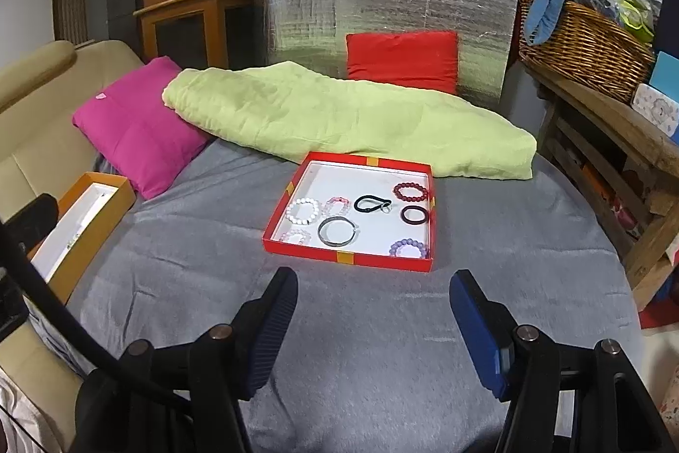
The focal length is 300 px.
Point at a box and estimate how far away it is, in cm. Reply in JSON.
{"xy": [326, 176], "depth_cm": 63.1}
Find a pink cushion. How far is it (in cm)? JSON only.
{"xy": [143, 138], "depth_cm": 56.2}
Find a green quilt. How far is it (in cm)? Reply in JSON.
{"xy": [285, 109], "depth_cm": 68.5}
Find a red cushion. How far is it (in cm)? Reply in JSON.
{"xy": [424, 58], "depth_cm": 100.1}
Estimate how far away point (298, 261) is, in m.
0.456
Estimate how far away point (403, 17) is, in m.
0.998
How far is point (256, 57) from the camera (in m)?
1.145
